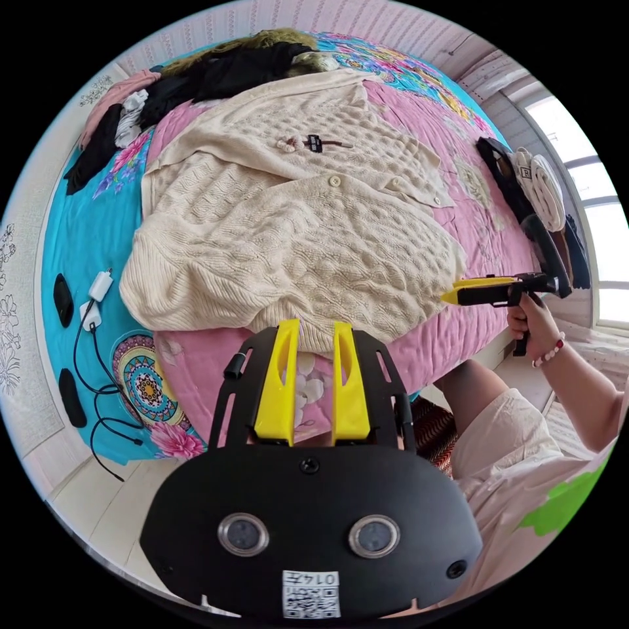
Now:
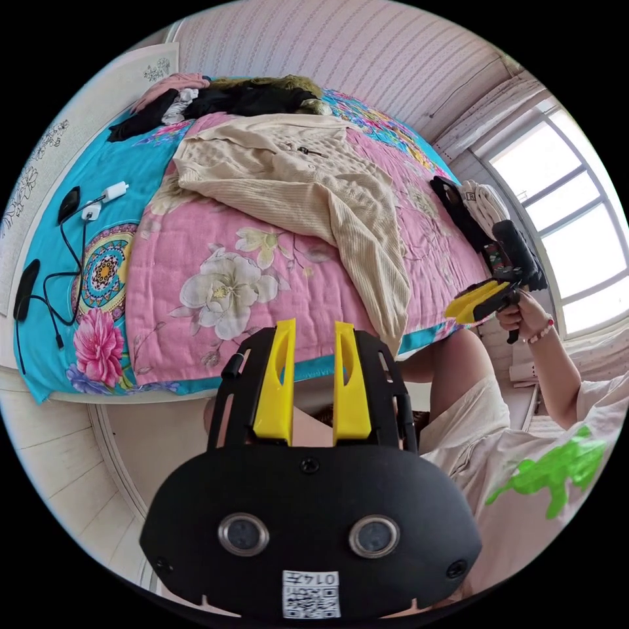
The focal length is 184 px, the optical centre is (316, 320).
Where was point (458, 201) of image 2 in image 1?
[510, 174]
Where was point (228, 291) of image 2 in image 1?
hidden
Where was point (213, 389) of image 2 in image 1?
hidden
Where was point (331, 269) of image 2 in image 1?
hidden
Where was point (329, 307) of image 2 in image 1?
hidden
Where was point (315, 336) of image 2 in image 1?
hidden
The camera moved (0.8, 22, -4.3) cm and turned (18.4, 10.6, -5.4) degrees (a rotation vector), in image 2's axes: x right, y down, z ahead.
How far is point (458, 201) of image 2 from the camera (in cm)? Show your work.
Same point in image 1: (510, 174)
Lens distortion: too large to triangulate
Depth ~ 56.7 cm
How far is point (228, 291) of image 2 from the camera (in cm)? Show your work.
Same point in image 1: hidden, so can't triangulate
Depth ~ 22.8 cm
